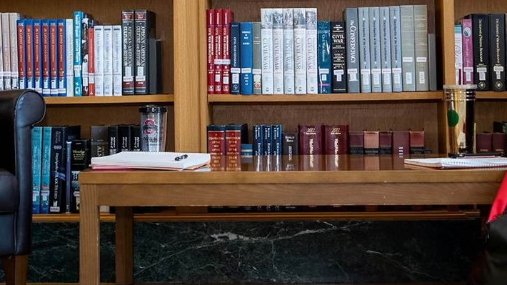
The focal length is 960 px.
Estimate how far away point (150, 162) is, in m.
2.646
